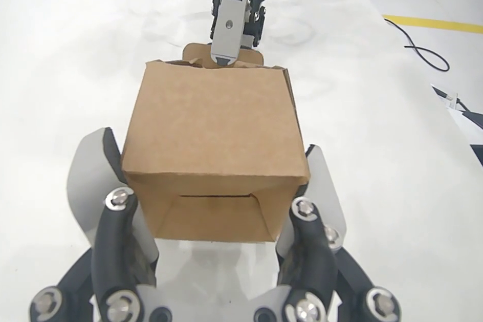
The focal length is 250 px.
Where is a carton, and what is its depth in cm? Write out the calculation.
Position in the image: (212, 123)
Opposite edges: (125, 139), (303, 147)
Apparent size = √((303 - 125)² + (147 - 139)²) = 178 px
True size ≈ 7.9 cm
Depth = focal length × true size / apparent size = 250 × 7.9 / 178 = 11.1 cm
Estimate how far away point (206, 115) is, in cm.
11.9
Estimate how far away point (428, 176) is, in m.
0.205
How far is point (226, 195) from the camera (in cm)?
11.8
